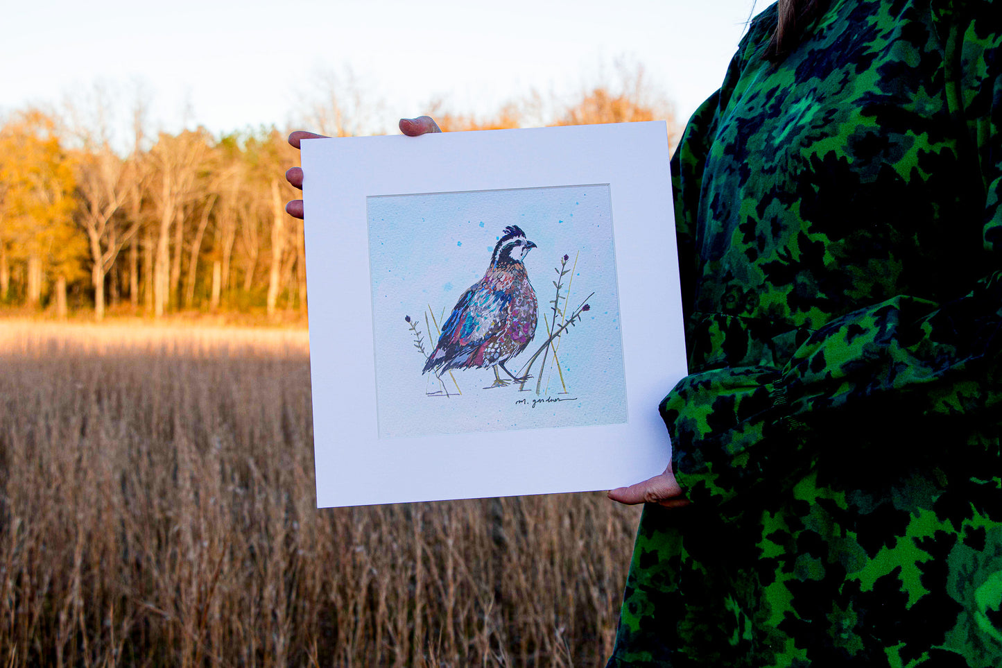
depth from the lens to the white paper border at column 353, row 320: 601mm
